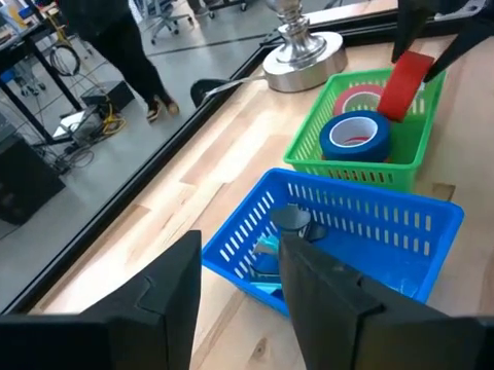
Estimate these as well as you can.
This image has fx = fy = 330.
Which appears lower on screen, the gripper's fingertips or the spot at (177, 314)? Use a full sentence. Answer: In the image, the spot at (177, 314) appears lower than the gripper's fingertips.
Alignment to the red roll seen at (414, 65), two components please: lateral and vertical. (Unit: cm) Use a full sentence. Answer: Before approaching the red roll seen at (414, 65), the arm must first move 16.8cm to the right and 5.8cm up.
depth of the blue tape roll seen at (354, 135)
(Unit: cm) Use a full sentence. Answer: The range from the camera to the blue tape roll seen at (354, 135) is 33.0cm.
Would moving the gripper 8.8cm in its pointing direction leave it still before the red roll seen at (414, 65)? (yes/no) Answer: yes
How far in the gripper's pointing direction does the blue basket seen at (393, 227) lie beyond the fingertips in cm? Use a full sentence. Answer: Depth-wise, along the approach, the blue basket seen at (393, 227) lies in front of the fingers by 13.7cm.
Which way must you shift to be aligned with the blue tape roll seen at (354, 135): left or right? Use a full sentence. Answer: Horizontally, the blue tape roll seen at (354, 135) is offset from the gripper to the right.
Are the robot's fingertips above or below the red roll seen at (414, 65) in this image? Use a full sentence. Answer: The robot's fingertips appear below the red roll seen at (414, 65) in the image.
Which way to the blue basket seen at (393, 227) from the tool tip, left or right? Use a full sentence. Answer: The lateral correction needed for the blue basket seen at (393, 227) is to the right.
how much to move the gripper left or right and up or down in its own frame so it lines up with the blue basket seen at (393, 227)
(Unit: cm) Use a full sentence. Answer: The alignment correction needed for the blue basket seen at (393, 227) in the tool frame is 13.3cm to the right and 6.2cm down.
